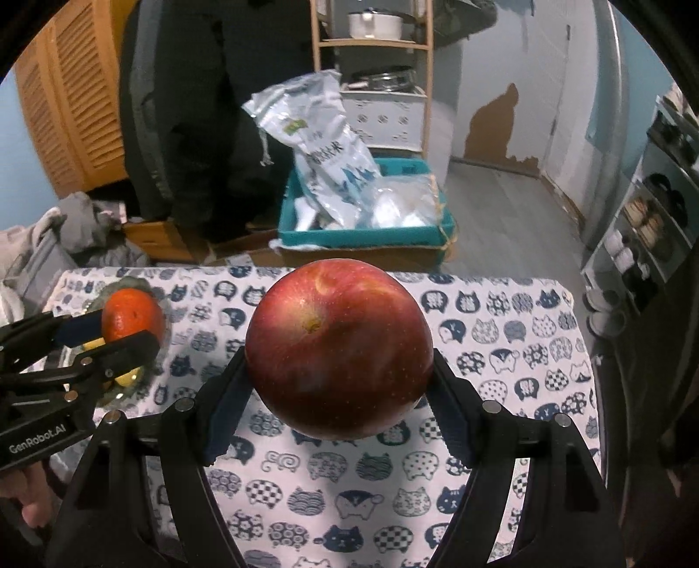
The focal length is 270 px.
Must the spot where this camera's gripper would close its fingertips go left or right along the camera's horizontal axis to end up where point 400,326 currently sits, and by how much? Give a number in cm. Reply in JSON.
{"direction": "right", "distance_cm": 1.9}

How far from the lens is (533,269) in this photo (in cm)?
88.7

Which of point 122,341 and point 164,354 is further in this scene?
point 164,354

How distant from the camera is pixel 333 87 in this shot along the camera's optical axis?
0.479 m

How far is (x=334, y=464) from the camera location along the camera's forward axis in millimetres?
251

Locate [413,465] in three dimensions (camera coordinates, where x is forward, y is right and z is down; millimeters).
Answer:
(242, 84, 203)

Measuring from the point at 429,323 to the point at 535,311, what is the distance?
0.591 ft

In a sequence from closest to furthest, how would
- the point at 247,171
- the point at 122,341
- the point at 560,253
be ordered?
the point at 122,341 < the point at 247,171 < the point at 560,253

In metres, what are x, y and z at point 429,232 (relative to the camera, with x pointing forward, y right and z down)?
(0.498, 0.177, -0.097)

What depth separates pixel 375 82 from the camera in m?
0.618

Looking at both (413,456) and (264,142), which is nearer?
(413,456)

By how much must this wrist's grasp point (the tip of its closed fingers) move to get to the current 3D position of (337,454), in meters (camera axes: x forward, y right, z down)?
(0.130, -0.002, 0.157)

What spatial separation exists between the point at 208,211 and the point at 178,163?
0.155 metres

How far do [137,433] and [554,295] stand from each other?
49.2cm

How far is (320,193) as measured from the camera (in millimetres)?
549

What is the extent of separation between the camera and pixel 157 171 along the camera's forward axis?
0.529 metres

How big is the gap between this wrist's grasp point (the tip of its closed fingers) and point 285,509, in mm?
228

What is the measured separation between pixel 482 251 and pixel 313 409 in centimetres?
107.2

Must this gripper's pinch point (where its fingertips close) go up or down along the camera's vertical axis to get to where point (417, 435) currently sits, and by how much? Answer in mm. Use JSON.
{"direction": "down", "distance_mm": 141}

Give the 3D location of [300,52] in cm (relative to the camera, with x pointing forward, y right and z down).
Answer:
(50.9, -9.8, -60.3)

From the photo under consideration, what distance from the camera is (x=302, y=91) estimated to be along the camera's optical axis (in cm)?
44.7

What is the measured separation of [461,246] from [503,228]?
0.288 m

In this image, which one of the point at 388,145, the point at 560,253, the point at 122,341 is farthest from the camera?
the point at 560,253

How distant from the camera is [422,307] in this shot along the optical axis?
0.360 meters

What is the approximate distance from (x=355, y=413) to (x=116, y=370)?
0.380ft

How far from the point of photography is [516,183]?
1294mm

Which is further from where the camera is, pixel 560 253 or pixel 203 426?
pixel 560 253
